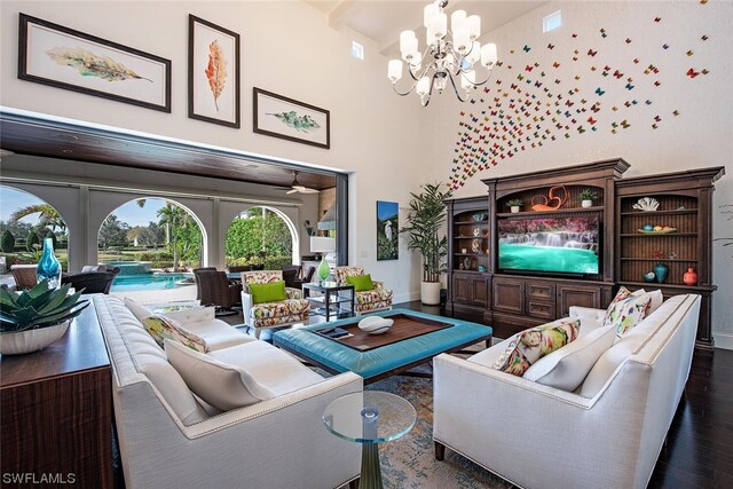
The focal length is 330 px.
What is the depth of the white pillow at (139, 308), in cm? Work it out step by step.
Opposite edges: (123, 298), (149, 316)
Real span ≈ 21.7 cm
Apparent span = √((149 - 123)² + (316 - 298)²) = 32 px
Distance = focal length × real span / apparent span = 330 × 21.7 / 32 = 223.8 cm
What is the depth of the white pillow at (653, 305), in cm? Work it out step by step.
Opposite edges: (638, 289), (651, 313)
Real span ≈ 21.0 cm
Apparent span = √((651 - 638)² + (313 - 289)²) = 27 px
Distance = focal length × real span / apparent span = 330 × 21.0 / 27 = 256.7 cm
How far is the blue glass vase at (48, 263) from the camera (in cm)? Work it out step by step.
Opposite edges: (52, 238), (48, 287)
Real span ≈ 30.8 cm
Apparent span = √((52 - 48)² + (287 - 238)²) = 49 px
Distance = focal length × real span / apparent span = 330 × 30.8 / 49 = 207.4 cm
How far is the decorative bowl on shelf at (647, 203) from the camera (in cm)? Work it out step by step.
Opposite edges: (632, 205), (660, 205)
Real span ≈ 35.7 cm
Apparent span = 660 - 632 = 28 px
Distance = focal length × real span / apparent span = 330 × 35.7 / 28 = 420.8 cm
